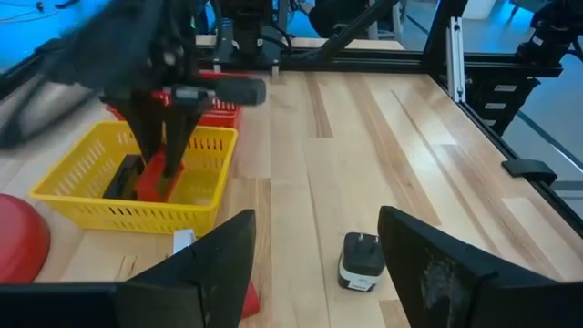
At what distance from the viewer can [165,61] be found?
212mm

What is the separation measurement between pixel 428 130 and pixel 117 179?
1.339 feet

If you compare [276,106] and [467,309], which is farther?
[276,106]

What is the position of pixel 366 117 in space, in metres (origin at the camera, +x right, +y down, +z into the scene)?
(0.113, -0.076, 0.457)

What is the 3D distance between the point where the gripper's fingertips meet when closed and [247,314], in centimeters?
15.5

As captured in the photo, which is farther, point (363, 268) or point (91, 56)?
point (363, 268)

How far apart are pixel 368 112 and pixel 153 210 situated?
349mm

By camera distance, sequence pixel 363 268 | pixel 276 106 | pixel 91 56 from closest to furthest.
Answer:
pixel 91 56 → pixel 363 268 → pixel 276 106

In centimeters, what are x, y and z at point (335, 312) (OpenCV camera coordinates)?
(3.4, 11.7, 23.4)

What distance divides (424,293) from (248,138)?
346 mm

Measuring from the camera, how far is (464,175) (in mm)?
366

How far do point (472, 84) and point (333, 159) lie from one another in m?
0.42

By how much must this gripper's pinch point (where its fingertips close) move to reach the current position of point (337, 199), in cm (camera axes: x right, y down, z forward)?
(3.8, 1.7, 21.6)

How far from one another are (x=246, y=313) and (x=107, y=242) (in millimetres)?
150

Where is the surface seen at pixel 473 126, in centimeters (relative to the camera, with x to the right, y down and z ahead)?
(27.7, -6.3, 45.2)

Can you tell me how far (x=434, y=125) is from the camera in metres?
0.45

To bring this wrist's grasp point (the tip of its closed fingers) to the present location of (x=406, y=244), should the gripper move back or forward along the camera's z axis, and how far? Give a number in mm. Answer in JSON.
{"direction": "back", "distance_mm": 25}

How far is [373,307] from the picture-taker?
23.9 cm

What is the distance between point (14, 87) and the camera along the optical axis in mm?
466

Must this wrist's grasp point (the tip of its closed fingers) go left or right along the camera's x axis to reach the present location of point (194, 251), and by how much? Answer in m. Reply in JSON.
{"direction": "left", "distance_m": 0.034}

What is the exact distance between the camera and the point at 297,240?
284 mm

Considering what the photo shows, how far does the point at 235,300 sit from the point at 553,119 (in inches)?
110.42

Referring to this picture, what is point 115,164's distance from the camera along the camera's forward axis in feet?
1.08

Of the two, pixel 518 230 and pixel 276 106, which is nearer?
pixel 518 230

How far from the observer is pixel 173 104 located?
239 mm

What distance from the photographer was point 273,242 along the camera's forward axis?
0.28 meters

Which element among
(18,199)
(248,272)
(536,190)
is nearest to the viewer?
(248,272)
